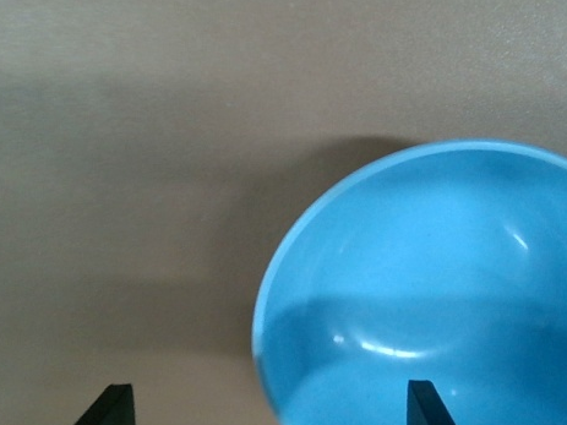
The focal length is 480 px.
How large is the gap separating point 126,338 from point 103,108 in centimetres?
10.7

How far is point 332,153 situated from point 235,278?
71 millimetres

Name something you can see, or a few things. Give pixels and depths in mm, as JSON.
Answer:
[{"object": "blue bowl", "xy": [458, 319], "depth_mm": 204}]

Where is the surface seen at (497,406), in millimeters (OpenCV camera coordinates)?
(89, 80, 192)

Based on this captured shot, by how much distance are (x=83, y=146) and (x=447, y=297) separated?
0.17 meters

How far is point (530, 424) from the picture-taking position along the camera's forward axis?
181mm

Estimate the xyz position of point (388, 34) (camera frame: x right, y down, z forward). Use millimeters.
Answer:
(41, -70, 185)

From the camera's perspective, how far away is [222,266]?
8.46 inches

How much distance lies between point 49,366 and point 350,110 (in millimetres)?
188

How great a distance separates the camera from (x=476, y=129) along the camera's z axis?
0.19 meters

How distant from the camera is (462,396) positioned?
0.655 ft

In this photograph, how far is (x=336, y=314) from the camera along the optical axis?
20.3 cm

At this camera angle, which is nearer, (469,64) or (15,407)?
(469,64)

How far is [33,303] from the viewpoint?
0.23 m

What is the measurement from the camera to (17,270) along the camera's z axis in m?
0.22

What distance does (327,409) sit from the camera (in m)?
0.19

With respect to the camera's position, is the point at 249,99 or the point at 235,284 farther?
the point at 235,284

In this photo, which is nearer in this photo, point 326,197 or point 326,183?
point 326,197
